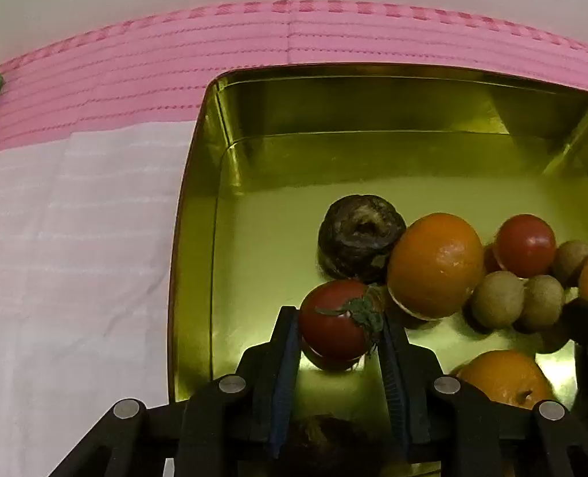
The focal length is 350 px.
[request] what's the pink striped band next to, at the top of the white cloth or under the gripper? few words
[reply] Top of the white cloth
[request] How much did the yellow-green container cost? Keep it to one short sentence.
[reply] I can't tell its price from a photo.
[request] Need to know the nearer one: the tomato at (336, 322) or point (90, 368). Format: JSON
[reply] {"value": "tomato at (336, 322)"}
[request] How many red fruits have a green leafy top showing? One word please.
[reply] One
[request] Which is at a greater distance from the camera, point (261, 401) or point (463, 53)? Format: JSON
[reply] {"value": "point (463, 53)"}
